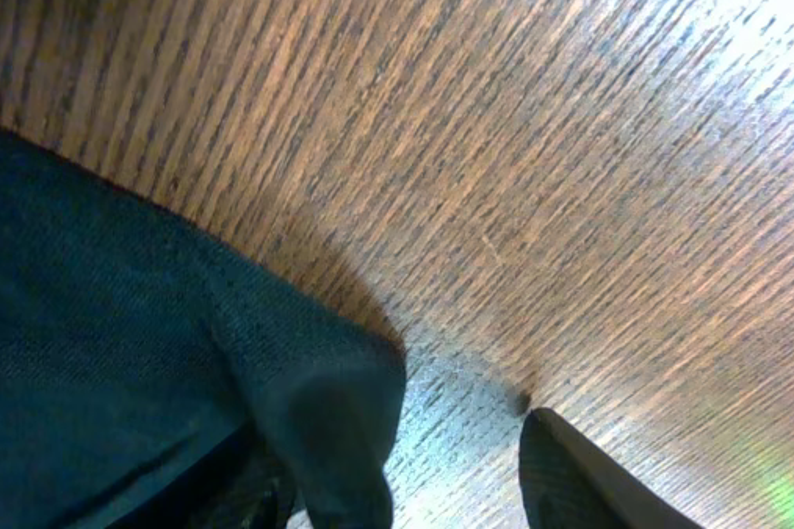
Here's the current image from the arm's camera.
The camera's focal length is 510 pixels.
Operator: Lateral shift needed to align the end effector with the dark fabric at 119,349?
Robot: left 4.7 cm
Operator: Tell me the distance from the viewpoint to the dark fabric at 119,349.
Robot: 8.2 cm
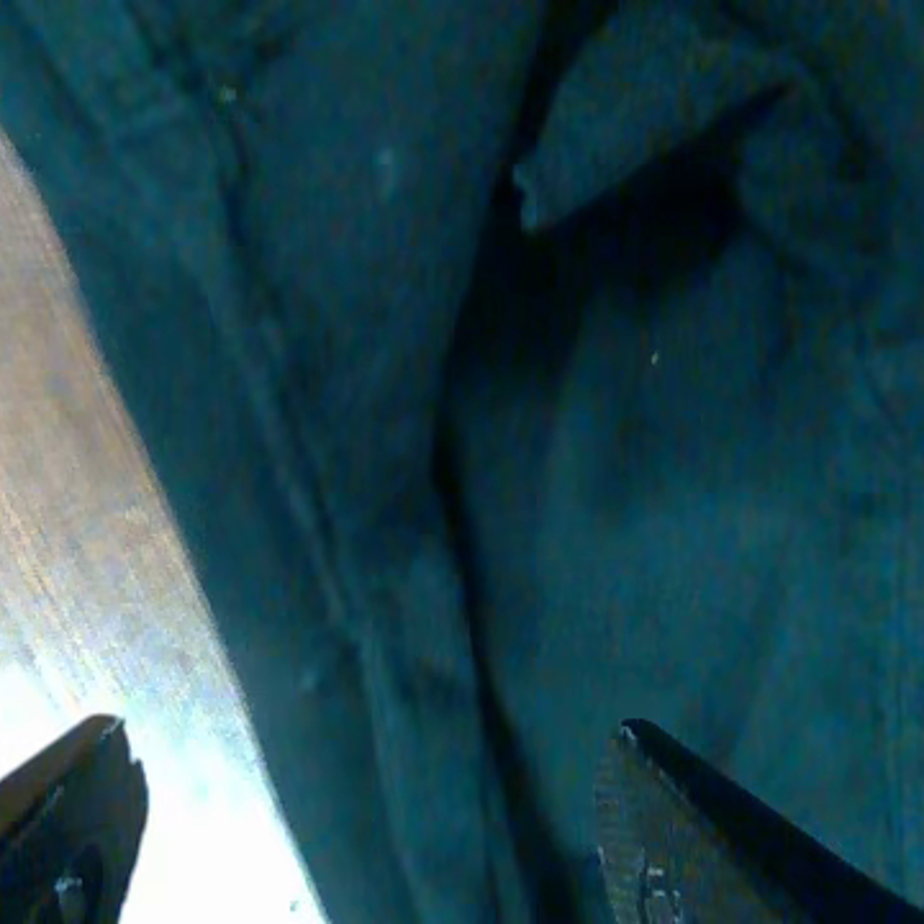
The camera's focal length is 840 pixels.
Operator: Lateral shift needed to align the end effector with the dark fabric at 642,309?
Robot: right 3.8 cm
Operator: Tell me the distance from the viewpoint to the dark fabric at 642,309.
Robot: 11.5 cm
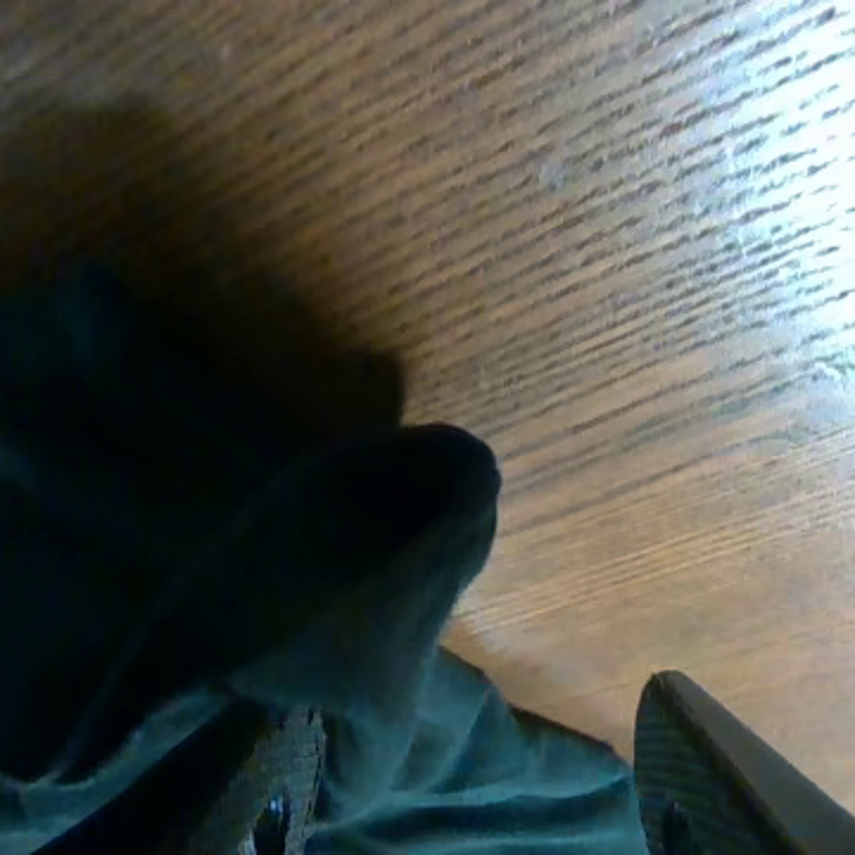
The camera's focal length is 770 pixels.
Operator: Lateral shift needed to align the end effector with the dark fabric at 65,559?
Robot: left 5.1 cm
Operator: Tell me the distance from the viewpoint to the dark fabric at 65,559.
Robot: 9.4 cm
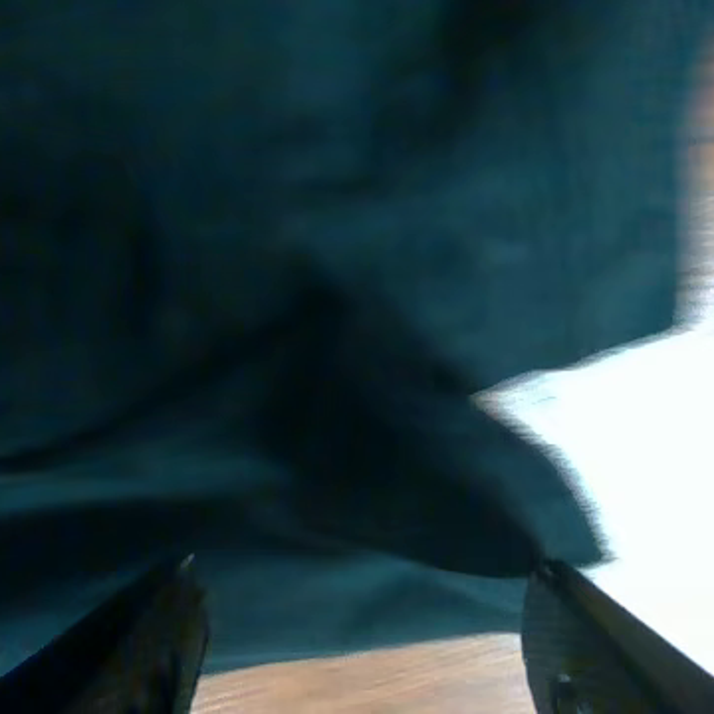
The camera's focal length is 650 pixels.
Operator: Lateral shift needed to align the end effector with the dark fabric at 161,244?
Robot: left 3.9 cm
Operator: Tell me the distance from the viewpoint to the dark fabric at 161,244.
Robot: 12.2 cm
